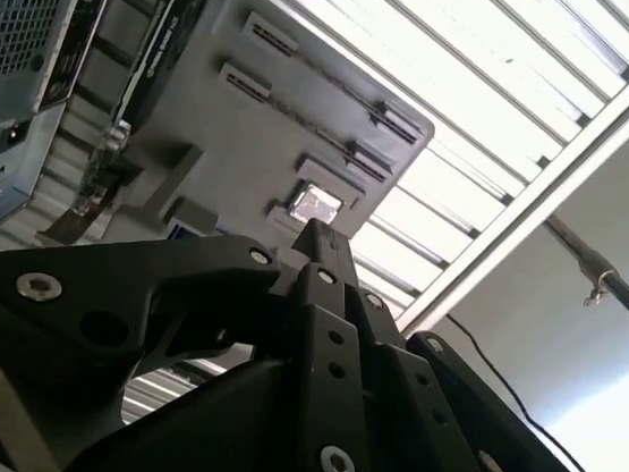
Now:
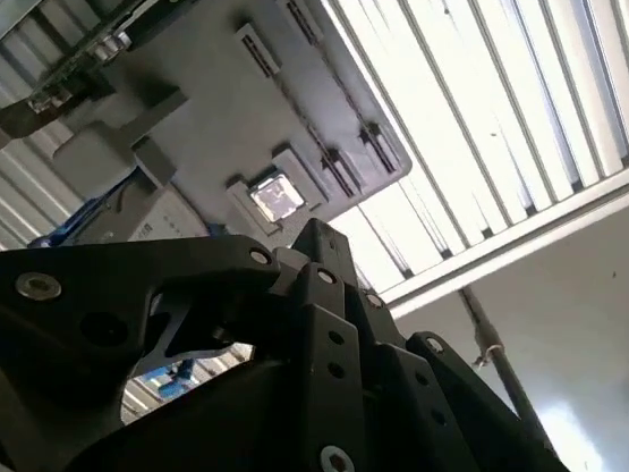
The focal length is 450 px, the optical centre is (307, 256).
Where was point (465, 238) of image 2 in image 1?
[520, 177]
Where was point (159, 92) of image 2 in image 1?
[178, 154]
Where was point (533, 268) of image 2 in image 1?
[628, 174]
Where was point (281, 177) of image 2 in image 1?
[311, 187]
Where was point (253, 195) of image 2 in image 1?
[292, 214]
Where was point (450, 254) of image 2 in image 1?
[511, 198]
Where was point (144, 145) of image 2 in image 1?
[181, 206]
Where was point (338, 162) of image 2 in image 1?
[357, 153]
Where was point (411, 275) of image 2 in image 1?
[478, 233]
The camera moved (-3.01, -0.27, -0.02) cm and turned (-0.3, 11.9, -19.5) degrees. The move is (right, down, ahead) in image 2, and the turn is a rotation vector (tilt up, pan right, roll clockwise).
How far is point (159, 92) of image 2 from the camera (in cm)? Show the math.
Same point in image 1: (178, 154)
Lens distortion: small
With the camera's turn undone = (178, 154) rotated by (0.3, -11.9, 19.5) degrees = (118, 87)
Shift in x = 118 - 159 = -41 px
Pixels from centre = 118 - 307 = -189 px
Depth = (focal length * move right - pixels from centre * move ahead) / shift = (450 * (-3.01) - (-189) * (-0.02)) / (-41) = (-1354.5 - 3.78) / (-41) = -1358.28 / (-41) = 33.1 cm
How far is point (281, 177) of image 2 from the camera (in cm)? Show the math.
Same point in image 1: (311, 187)
Lens distortion: small
With the camera's turn undone = (311, 187) rotated by (0.3, -11.9, 19.5) degrees = (242, 173)
Shift in x = 242 - 281 = -39 px
Pixels from centre = 242 - 307 = -65 px
Depth = (focal length * move right - pixels from centre * move ahead) / shift = (450 * (-3.01) - (-65) * (-0.02)) / (-39) = (-1354.5 - 1.3) / (-39) = -1355.8 / (-39) = 34.8 cm
